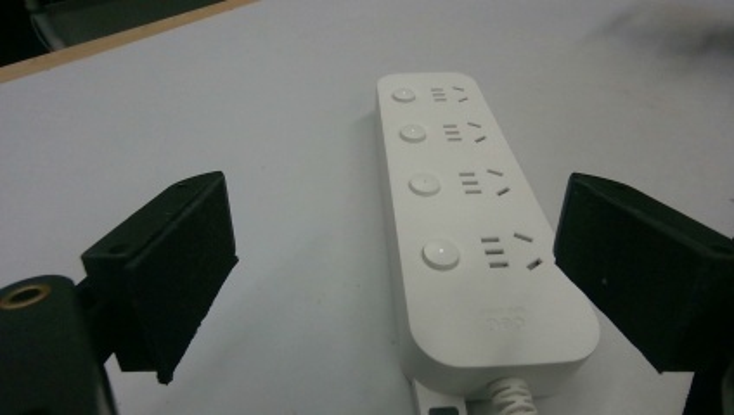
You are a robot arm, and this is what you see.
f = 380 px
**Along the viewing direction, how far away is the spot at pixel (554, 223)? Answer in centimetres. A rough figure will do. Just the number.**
20

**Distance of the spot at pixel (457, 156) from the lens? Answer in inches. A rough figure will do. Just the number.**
8

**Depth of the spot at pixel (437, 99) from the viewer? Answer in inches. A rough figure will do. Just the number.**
9

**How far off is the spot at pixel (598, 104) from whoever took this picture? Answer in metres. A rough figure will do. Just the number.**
0.29

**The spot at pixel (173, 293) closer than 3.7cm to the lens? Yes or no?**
no

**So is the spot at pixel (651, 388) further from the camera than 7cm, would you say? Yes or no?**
yes

